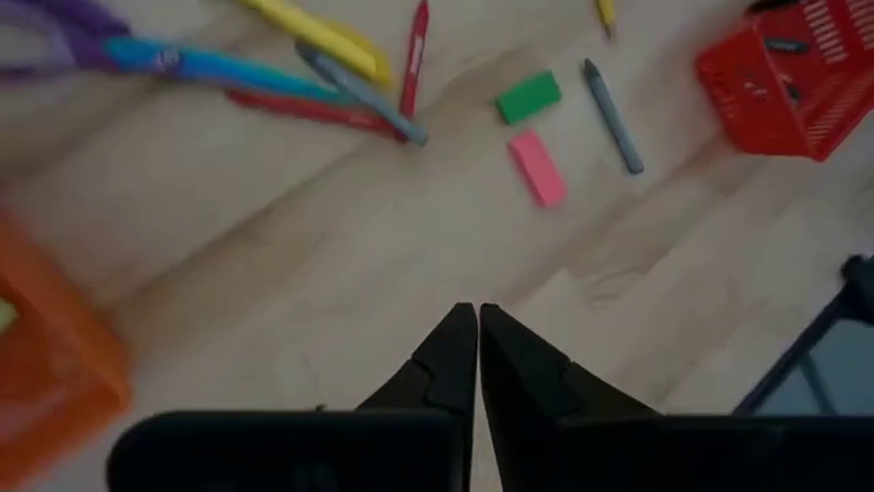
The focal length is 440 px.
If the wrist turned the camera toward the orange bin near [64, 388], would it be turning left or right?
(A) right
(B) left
B
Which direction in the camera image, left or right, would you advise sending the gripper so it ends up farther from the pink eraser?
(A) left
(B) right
A
